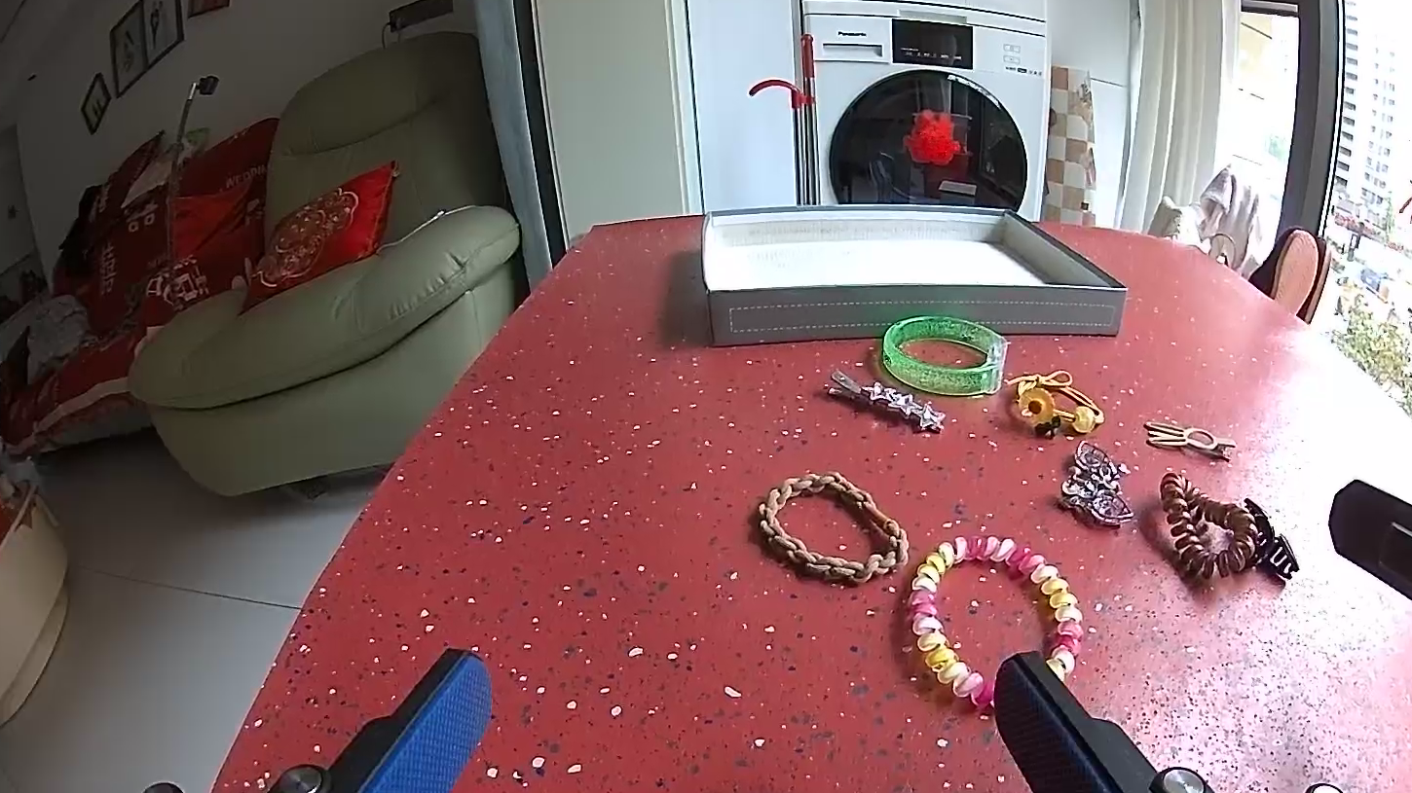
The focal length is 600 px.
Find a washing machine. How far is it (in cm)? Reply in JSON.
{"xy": [930, 108], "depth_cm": 116.1}
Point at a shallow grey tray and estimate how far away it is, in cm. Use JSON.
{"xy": [784, 257], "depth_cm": 49.2}
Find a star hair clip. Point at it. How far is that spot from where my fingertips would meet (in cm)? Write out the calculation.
Where the fingertips would meet: pixel (738, 637), depth ≈ 13.1 cm
Star hair clip: pixel (881, 398), depth ≈ 29.2 cm
Forward = object depth - fingertip depth = 29.2 - 13.1 = 16.1 cm
Right of the fingertips ≈ 7.1 cm
Down from the fingertips ≈ -7.6 cm
Straight-line distance = √(forward² + right² + down²) = √(16.1² + 7.1² + (-7.6)²) = 19.2 cm
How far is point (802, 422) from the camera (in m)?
0.294
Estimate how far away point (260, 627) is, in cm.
89.5
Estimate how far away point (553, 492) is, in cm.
26.9
